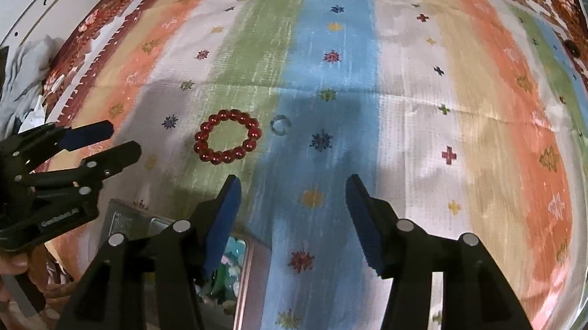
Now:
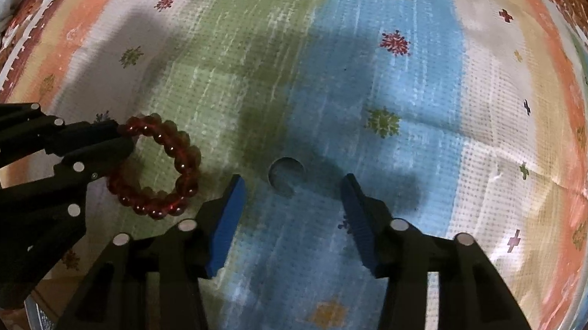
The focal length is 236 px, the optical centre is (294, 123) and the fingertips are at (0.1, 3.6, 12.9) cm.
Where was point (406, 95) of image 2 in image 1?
[341, 81]
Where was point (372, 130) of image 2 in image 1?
[320, 99]
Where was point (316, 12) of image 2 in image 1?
[288, 50]
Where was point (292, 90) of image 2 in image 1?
[279, 88]
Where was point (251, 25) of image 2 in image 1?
[255, 62]
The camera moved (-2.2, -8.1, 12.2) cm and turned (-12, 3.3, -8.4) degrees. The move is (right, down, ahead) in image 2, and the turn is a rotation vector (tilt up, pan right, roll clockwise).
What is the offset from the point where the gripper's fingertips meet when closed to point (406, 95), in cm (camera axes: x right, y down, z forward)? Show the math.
Same point in image 1: (341, 81)
Lens distortion: too large to triangulate
Depth by eye ≈ 13.5 cm
Right of the camera ≈ 7.0 cm
Down from the camera ≈ -1.7 cm
From the fingertips = (right, down, depth) - fingertips = (7.0, -1.7, 13.5) - (0.1, 3.6, 12.9) = (6.9, -5.3, 0.6) cm
Between the fingers? no
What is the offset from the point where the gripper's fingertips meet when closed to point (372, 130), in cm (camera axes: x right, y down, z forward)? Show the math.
Same point in image 1: (320, 99)
Lens distortion: small
With the camera's turn undone = (320, 99) rotated by (12, -3.3, 8.4) degrees = (314, 51)
Shift in y = 51 - 130 = -79 px
Pixels from centre = 51 - 123 = -72 px
Depth = (focal length * move down - pixels from centre * move ahead) / shift = (236 * (-8.1) - (-72) * 12.2) / (-79) = (-1911.6 - (-878.4)) / (-79) = -1033.2 / (-79) = 13.1 cm
Right of the camera = (x - centre x) * depth / focal length = (372 - 294) * 13.1 / 236 = 4.3 cm
Down from the camera = (y - centre y) * depth / focal length = (130 - 123) * 13.1 / 236 = 0.4 cm
From the fingertips = (right, down, depth) - fingertips = (4.3, 0.4, 13.1) - (0.1, 3.6, 12.9) = (4.2, -3.2, 0.2) cm
Between the fingers? no
